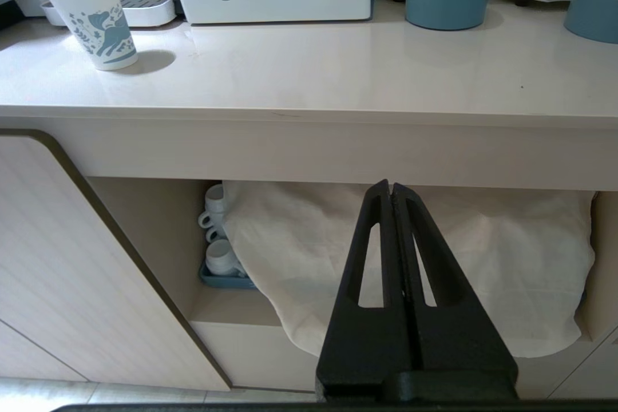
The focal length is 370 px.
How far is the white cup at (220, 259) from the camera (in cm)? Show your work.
Real span ≈ 7.7 cm
Edges: (212, 243), (229, 275)
Span in the image = sqrt((229 - 212)^2 + (275 - 243)^2) = 36 px
Depth = focal length * real span / span in the image = 370 * 7.7 / 36 = 79.1 cm
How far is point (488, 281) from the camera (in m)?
0.68
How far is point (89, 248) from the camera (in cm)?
57.4
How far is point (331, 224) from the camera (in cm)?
70.5
